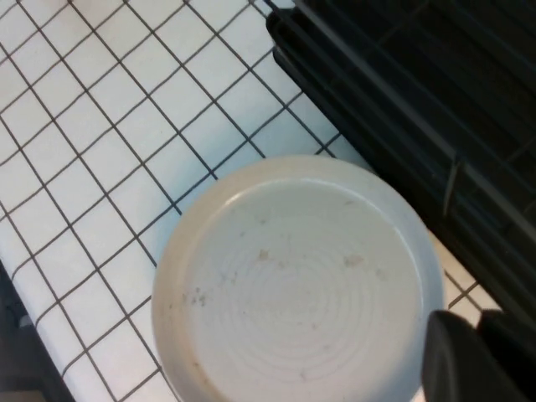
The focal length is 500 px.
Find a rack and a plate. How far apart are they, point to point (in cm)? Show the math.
Rack: at (419, 83), depth ≈ 39.0 cm
Plate: at (294, 276), depth ≈ 36.3 cm
Difference in the image plane ≈ 17.5 cm
Depth difference = 39.0 - 36.3 = 2.7 cm
Straight-line distance = √(difference in the image plane² + depth difference²) = √(17.5² + 2.7²) = 17.7 cm
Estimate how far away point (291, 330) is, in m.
0.352
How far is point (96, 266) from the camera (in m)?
0.427
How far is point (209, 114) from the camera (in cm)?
44.0
